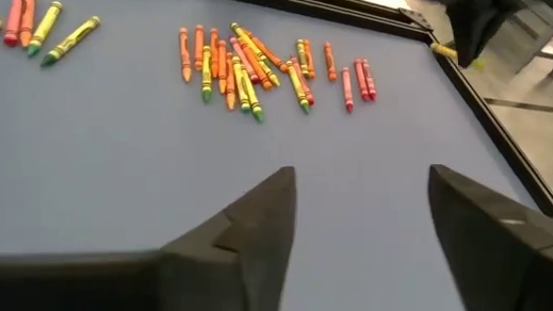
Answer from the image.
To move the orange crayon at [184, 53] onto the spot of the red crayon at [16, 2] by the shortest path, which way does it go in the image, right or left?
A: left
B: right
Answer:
A
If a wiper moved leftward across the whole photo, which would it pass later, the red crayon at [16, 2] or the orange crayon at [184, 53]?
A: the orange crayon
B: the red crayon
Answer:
B
